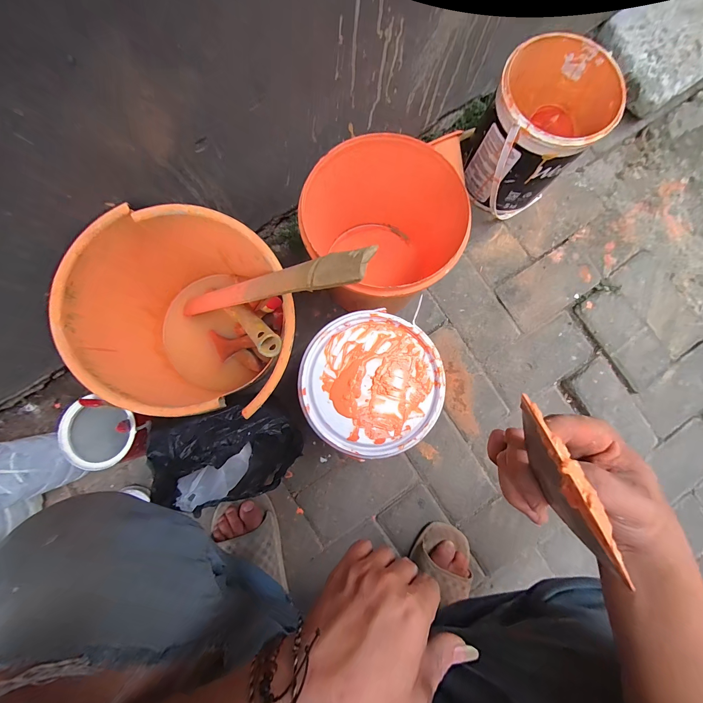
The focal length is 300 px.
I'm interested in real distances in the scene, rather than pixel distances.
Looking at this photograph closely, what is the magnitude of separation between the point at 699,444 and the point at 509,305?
462mm

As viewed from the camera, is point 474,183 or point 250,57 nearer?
point 250,57

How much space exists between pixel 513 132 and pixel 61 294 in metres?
0.620

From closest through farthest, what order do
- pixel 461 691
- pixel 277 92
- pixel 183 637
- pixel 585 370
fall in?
pixel 183 637 → pixel 461 691 → pixel 277 92 → pixel 585 370

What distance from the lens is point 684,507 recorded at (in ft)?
1.911

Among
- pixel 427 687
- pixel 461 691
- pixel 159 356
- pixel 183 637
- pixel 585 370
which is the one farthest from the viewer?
pixel 585 370

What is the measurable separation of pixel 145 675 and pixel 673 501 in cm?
86.1

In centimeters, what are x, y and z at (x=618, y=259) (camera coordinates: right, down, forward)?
(54.1, -18.6, 61.5)

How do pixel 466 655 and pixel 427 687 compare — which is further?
pixel 466 655

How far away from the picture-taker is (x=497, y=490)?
1.821ft

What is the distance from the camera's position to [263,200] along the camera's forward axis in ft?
1.611

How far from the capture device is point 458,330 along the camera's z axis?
578 millimetres

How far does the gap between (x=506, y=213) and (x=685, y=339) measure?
0.430 metres

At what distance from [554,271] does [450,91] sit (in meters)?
0.380

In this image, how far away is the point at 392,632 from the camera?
178 millimetres

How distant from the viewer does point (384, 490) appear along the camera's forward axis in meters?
0.542

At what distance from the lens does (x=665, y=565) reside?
0.645 feet

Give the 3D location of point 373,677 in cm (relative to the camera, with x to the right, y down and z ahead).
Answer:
(1.2, 17.4, 16.3)

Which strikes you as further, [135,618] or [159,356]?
[159,356]

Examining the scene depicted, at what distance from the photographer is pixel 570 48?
0.477 metres

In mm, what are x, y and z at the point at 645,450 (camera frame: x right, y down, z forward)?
(569, 193, 588)

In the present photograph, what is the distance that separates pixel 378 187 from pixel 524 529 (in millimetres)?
654

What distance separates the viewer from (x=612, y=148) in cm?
66.1
